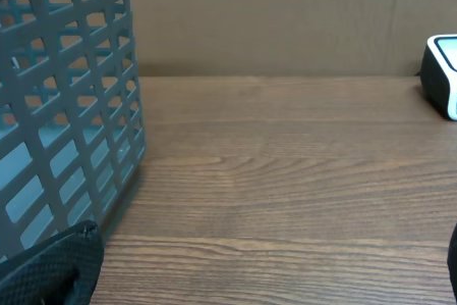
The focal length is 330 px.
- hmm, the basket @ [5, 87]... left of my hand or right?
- Left
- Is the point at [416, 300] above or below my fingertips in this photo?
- Below
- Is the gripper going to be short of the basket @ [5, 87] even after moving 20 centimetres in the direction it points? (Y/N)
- N
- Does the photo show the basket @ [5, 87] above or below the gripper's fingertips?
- Above
